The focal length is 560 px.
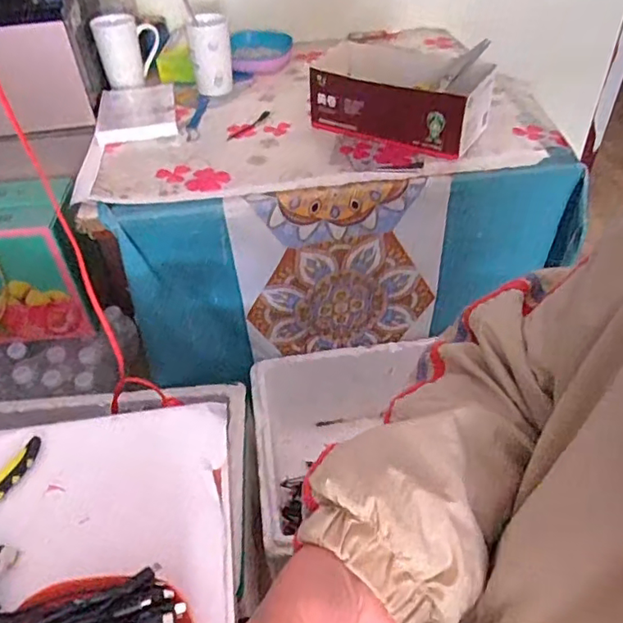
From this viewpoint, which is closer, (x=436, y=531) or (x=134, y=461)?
(x=436, y=531)

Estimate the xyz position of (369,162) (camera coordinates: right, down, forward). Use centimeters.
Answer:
(8.4, -21.6, 81.5)

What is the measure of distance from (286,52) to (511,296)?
0.887 m

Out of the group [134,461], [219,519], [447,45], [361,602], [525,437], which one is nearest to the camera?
[361,602]

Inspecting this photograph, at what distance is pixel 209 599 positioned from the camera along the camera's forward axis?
15.30 inches

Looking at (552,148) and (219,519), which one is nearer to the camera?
(219,519)

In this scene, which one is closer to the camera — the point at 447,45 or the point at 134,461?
the point at 134,461

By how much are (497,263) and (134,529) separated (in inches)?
27.53

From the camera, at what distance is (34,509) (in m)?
0.462

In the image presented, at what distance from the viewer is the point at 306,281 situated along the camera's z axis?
0.866 m

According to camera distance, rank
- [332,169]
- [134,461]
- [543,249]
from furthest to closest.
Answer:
[543,249], [332,169], [134,461]

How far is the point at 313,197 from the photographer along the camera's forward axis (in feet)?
2.516

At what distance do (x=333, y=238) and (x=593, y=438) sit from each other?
0.609 metres

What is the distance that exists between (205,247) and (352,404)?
0.429 metres

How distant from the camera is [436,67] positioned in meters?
0.873

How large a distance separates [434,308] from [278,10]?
1.028m

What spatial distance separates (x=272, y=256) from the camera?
0.821m

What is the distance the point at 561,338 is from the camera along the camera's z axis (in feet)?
0.990

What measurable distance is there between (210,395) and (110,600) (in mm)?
551

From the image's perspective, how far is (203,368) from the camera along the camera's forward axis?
961 millimetres

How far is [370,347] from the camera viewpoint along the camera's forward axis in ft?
3.217

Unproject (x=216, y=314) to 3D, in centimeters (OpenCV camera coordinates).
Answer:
(-15.5, 0.5, 90.6)

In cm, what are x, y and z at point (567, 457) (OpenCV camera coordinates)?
(11.6, 6.6, 25.2)
